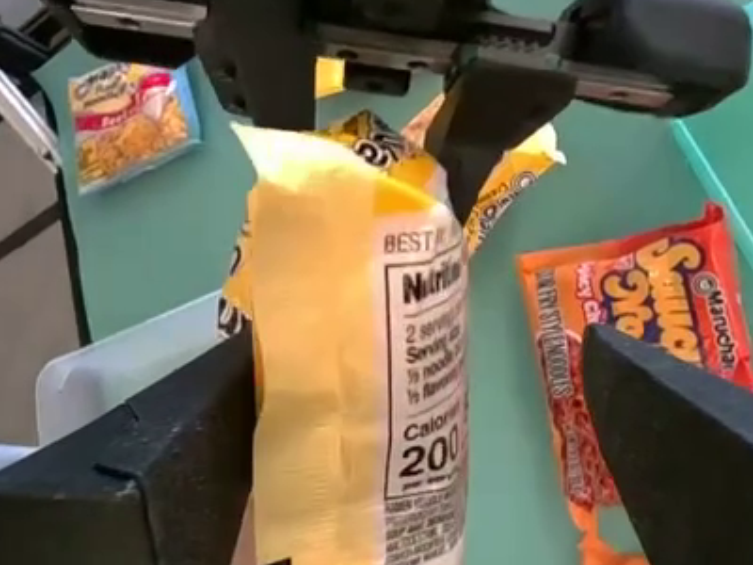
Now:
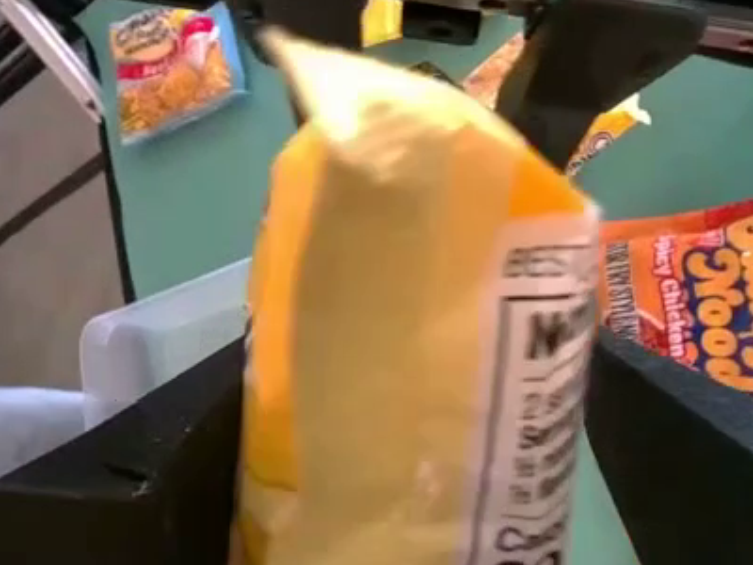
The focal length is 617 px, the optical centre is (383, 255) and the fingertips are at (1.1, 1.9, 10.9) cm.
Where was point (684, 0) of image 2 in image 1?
[564, 63]
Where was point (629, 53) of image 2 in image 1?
[523, 104]
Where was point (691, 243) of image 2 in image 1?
[607, 268]
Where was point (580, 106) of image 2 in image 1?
[487, 145]
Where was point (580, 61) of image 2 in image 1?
[485, 110]
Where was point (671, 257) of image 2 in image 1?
[591, 280]
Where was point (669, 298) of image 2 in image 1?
[591, 317]
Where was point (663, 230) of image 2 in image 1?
[584, 258]
